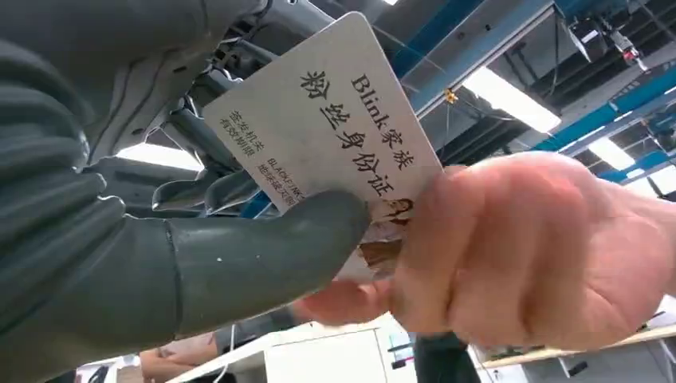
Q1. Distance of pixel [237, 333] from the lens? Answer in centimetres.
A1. 50.4 cm.

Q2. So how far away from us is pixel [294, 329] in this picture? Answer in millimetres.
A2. 447 mm.

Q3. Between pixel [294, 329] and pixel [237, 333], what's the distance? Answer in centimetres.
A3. 11.2 cm.

